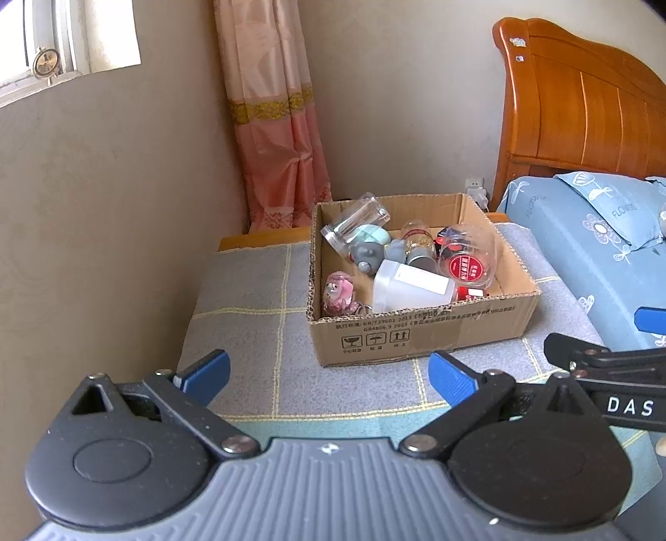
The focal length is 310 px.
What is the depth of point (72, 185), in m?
0.239
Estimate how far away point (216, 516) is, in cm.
3.8
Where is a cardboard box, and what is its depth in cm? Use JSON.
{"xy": [500, 316], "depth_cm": 28.7}
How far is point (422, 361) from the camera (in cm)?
32.1
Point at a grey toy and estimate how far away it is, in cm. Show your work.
Position in the image: (366, 254)
Edges: (367, 241), (367, 274)
Span in the image = 274 - 241 = 33 px
True span ≈ 4.1 cm
Depth = focal length · true span / span in the image = 310 · 4.1 / 33 = 38.5 cm
